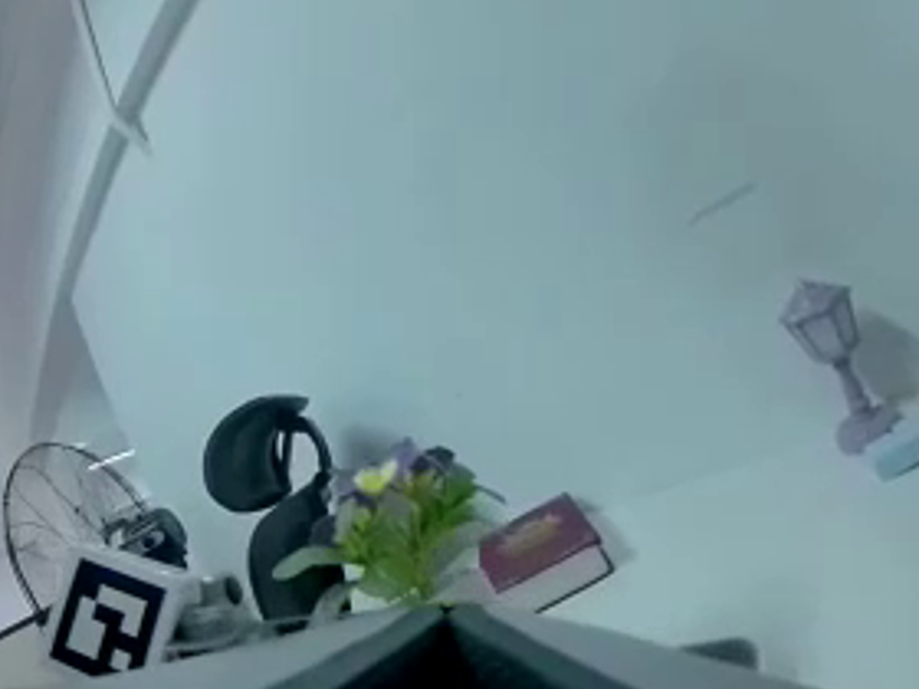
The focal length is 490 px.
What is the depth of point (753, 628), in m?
0.313
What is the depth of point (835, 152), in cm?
44.7
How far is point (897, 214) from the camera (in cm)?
42.4
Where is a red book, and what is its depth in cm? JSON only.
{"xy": [539, 556], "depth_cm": 55.7}
